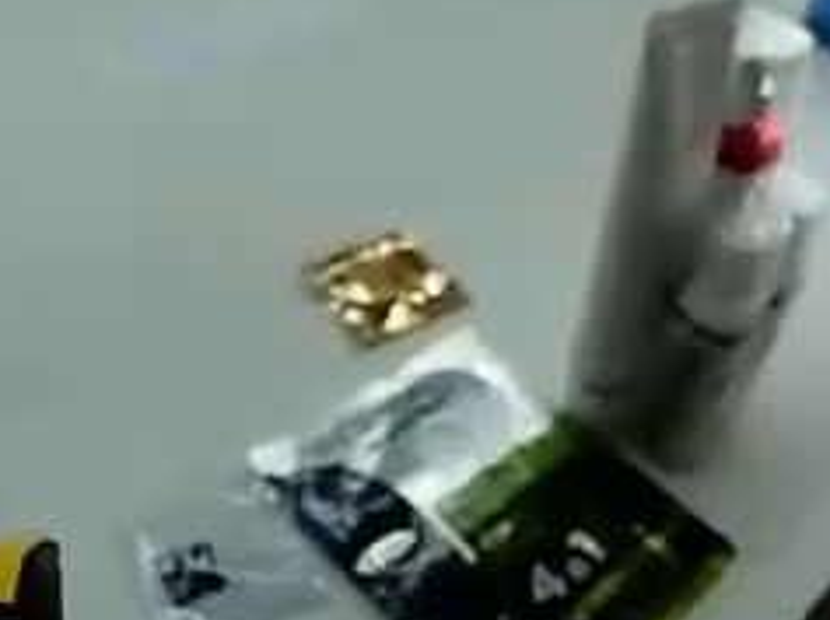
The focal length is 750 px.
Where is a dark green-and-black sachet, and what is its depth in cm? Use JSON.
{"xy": [544, 576], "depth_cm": 24.6}
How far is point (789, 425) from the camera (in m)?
0.304
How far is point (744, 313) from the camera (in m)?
0.232
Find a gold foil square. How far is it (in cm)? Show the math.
Pixel: (386, 288)
Endpoints: (330, 313), (437, 260)
Size in the image = √((437 − 330)² + (313 − 260)²) = 119 px
Physical size ≈ 6.2 cm
Depth = focal length × physical size ÷ size in the image = 750 × 6.2 ÷ 119 = 39.1 cm
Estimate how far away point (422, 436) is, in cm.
29.4
